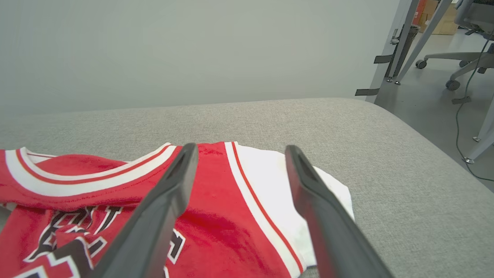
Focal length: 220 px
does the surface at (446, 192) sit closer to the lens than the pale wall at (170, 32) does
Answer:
yes
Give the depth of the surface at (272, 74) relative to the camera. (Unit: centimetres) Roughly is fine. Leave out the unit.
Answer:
53
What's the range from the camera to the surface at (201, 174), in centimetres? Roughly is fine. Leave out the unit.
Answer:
23
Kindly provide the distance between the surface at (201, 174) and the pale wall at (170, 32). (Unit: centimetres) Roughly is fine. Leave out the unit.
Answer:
37
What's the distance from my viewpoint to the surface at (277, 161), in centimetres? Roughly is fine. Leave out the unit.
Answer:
25
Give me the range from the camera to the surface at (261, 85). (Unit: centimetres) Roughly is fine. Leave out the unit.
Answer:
54
